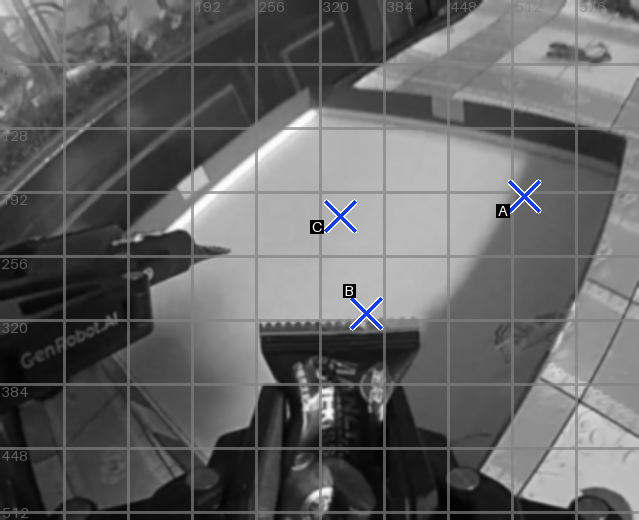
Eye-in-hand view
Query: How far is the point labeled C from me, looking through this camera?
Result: 0.260 meters
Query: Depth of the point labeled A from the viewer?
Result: 0.224 meters
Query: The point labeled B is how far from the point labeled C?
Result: 0.076 meters
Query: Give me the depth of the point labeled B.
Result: 0.205 meters
